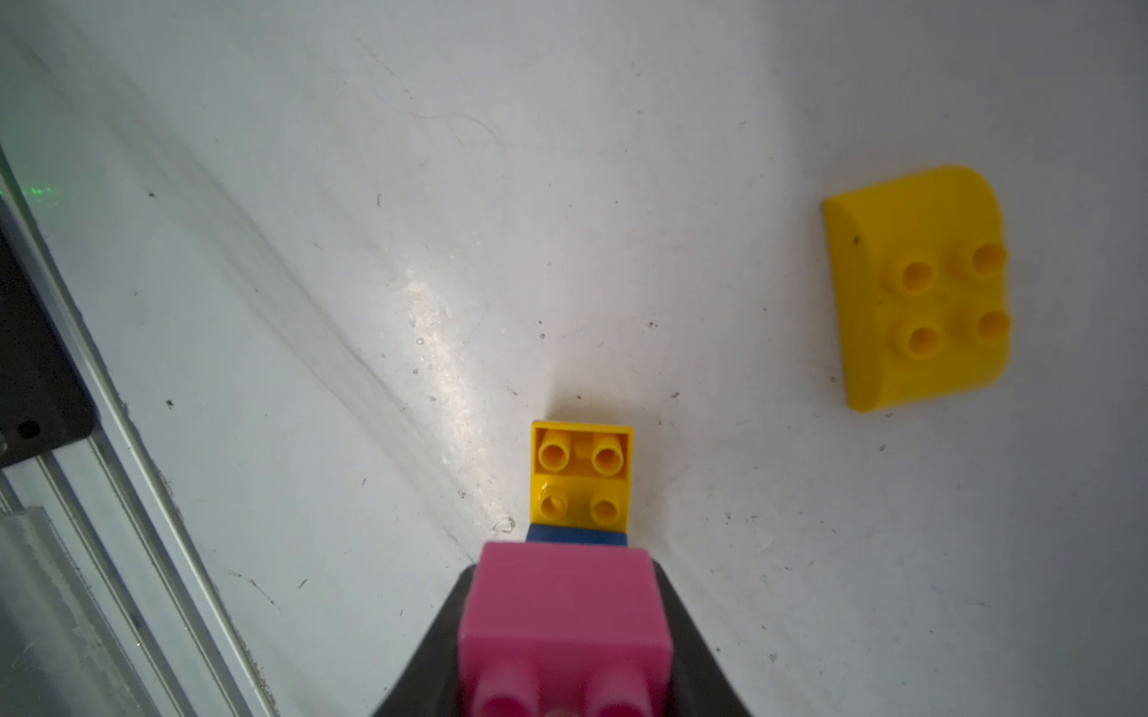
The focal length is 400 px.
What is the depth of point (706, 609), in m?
0.151
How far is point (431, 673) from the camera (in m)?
0.064
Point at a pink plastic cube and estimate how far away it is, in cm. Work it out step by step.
Position in the image: (564, 631)
Edges: (460, 629), (668, 629)
Size in the image = 668 − 460 = 208 px
True size ≈ 3.3 cm
Distance from the camera = focal length × true size ÷ size in the image = 400 × 3.3 ÷ 208 = 6.3 cm
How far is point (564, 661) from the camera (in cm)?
6.1
